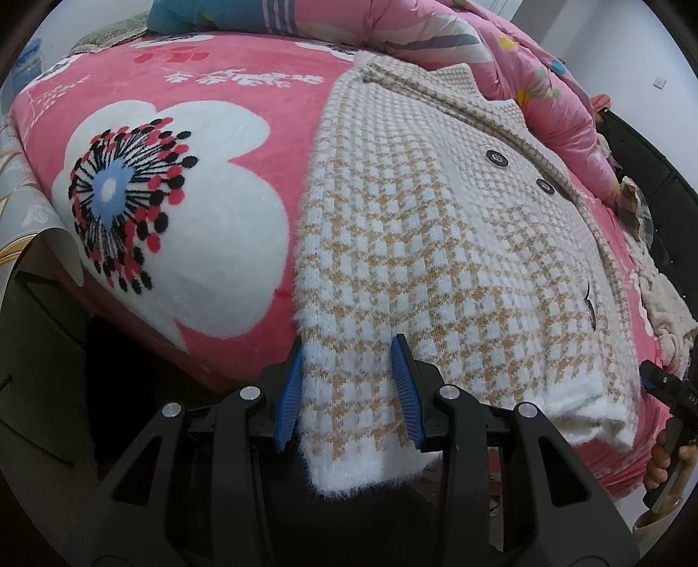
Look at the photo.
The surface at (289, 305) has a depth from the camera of 12.4cm.
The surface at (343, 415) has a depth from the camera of 9.6cm.
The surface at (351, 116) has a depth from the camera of 18.0cm.
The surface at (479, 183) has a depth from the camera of 19.9cm.
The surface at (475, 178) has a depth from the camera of 20.3cm.
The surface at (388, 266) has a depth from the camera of 13.1cm.
